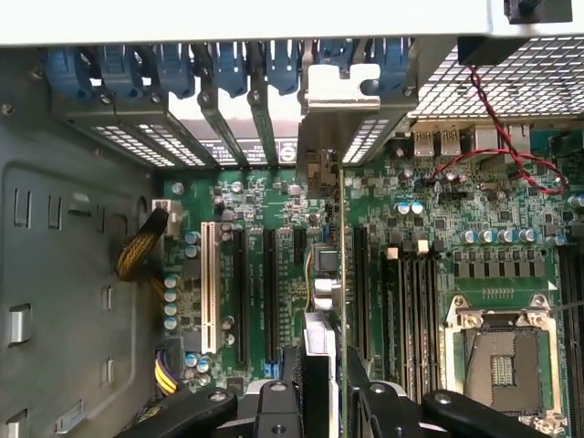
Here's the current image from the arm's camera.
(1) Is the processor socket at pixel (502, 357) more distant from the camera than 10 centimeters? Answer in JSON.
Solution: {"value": true}
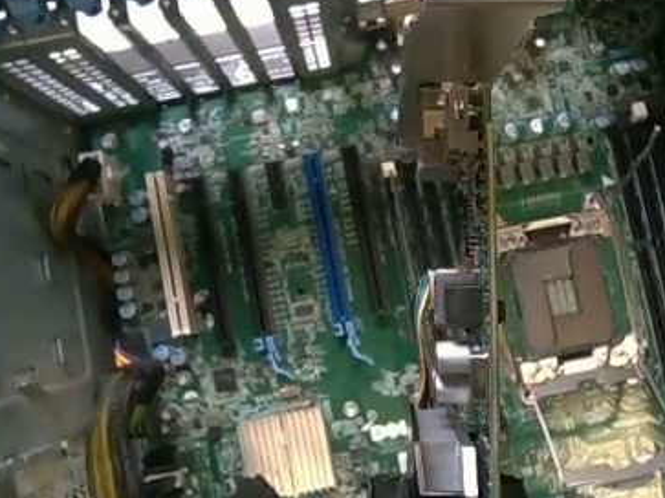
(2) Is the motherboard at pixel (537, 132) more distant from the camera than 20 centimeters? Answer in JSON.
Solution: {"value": true}
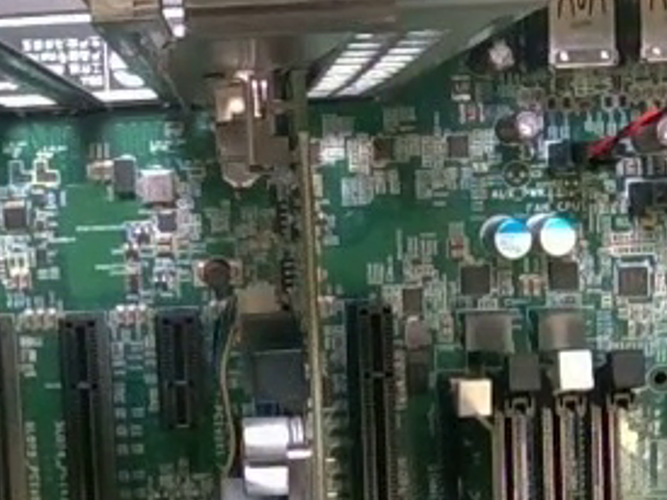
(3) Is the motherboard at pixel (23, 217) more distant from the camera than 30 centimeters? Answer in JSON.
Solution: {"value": false}
